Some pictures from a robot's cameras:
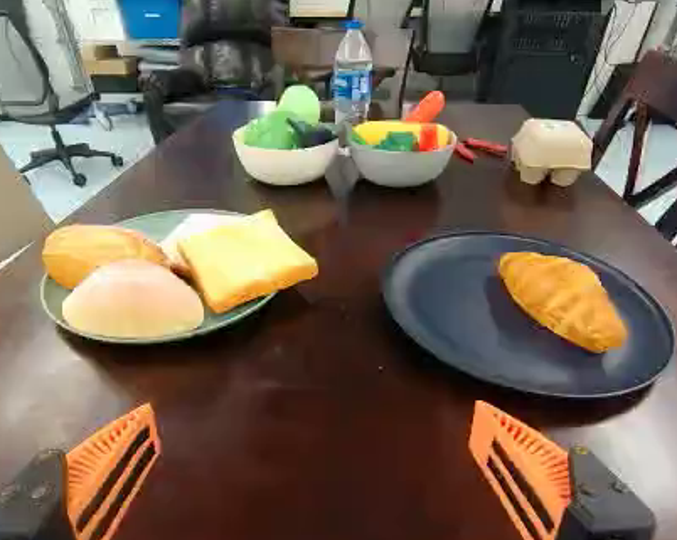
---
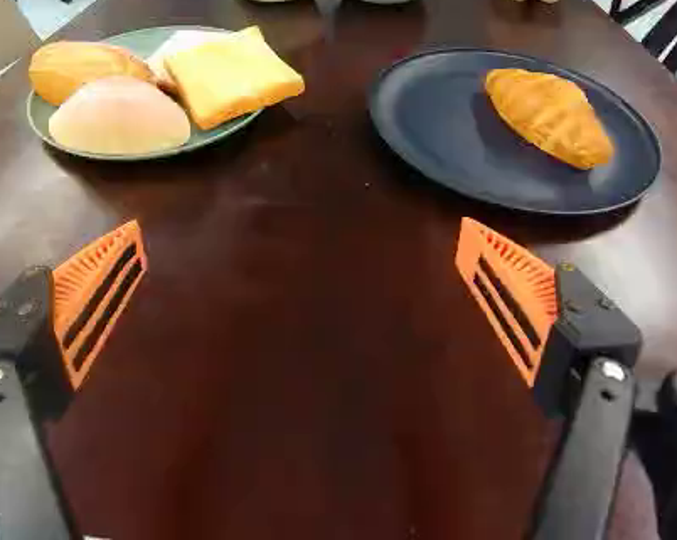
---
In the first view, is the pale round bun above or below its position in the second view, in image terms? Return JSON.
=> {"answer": "below"}
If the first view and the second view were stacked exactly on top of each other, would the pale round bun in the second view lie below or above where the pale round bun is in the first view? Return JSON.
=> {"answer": "above"}
